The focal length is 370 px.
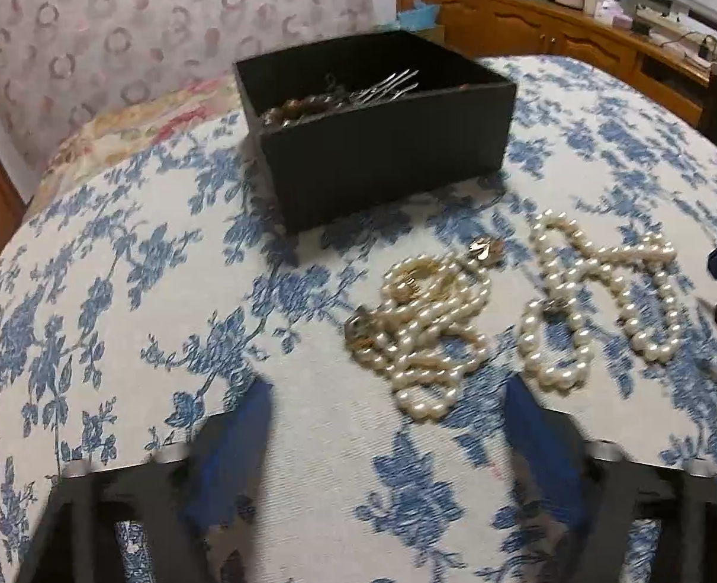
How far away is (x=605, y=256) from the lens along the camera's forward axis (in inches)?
5.79

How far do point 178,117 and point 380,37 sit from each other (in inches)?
39.99

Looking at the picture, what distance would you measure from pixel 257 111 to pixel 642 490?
0.27m

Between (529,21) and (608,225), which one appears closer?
(608,225)

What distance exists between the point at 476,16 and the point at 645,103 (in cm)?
152.4

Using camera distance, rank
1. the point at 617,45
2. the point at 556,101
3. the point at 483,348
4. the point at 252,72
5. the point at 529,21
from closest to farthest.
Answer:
the point at 483,348
the point at 252,72
the point at 556,101
the point at 617,45
the point at 529,21

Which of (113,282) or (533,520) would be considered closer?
(533,520)

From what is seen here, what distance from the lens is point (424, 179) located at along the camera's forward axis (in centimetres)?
17.6

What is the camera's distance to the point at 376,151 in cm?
15.2

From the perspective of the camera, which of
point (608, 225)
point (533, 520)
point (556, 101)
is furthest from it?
point (556, 101)

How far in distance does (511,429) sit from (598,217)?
137 millimetres

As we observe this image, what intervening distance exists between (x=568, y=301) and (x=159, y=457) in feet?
0.50

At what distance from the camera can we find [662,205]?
6.81 inches

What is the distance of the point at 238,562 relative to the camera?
9.0cm

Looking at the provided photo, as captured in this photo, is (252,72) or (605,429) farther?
(252,72)

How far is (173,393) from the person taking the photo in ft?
0.42

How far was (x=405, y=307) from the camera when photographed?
0.440 ft

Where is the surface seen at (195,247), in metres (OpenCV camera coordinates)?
(-0.085, -0.022, 0.175)

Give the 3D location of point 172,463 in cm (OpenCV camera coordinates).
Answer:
(-4.5, 4.0, 7.1)

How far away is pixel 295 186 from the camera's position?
0.494 feet

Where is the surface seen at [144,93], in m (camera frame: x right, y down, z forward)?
(-1.161, -1.025, 1.482)

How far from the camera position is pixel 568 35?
97.5cm

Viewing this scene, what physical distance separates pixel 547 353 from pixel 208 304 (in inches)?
5.64
